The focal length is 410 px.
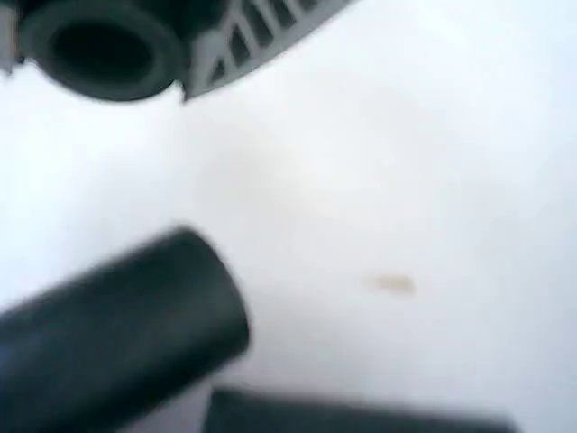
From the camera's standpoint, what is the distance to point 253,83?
0.138 metres

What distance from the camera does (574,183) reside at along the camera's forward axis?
0.511 ft

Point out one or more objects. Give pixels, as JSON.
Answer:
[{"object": "black sleeve", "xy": [100, 50]}]

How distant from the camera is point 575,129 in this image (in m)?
0.144

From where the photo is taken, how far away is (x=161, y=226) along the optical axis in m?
0.171

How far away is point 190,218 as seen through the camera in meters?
0.168
